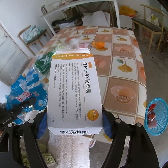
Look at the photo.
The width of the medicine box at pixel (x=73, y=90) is 7 centimeters.
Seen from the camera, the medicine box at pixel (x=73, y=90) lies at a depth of 11 centimeters.
